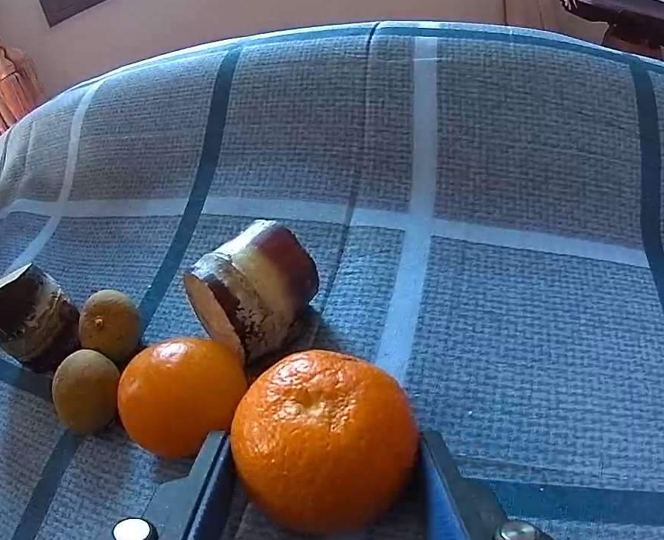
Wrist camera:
> Which of the smaller orange @ (180, 396) and the large orange @ (323, 441) is at the front, depth-wise?
large orange
> Which of the point at (583, 381) and the point at (49, 347) is at the front, depth-wise?
point at (583, 381)
> Which of the point at (407, 89) and the blue checked cloth @ (504, 332) is at the front, depth-wise?
blue checked cloth @ (504, 332)
